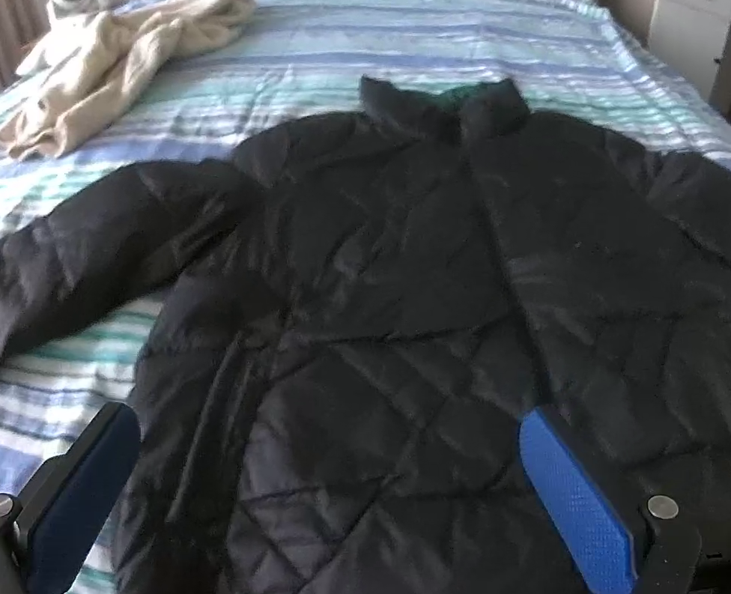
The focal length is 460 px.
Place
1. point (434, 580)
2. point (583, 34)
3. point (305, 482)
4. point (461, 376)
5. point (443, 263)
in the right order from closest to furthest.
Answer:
point (434, 580)
point (305, 482)
point (461, 376)
point (443, 263)
point (583, 34)

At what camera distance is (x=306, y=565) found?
0.592 feet

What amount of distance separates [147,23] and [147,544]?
829 mm

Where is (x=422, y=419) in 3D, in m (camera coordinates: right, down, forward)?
(0.030, 0.064, 0.237)

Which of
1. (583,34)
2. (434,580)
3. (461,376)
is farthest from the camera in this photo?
(583,34)

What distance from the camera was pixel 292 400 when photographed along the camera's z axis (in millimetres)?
244

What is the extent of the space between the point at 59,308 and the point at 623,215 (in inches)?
18.86

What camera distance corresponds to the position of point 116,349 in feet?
0.975

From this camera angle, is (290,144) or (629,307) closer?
(629,307)

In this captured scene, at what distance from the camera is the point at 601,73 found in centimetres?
69.5

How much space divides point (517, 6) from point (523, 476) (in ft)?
3.869

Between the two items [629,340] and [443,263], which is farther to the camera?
[443,263]

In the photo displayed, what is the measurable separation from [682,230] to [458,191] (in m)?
0.230

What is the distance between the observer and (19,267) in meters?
0.310

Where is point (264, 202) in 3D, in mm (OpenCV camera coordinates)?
(-85, -80, 381)

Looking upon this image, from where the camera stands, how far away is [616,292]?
30.1cm

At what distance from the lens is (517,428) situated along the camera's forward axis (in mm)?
233

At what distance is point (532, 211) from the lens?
374 mm

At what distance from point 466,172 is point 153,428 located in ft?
1.126

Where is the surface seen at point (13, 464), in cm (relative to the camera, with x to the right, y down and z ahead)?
(-22.7, 11.4, 22.4)

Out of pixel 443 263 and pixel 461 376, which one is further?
pixel 443 263

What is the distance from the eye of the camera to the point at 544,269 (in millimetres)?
318

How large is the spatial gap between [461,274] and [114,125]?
0.497m
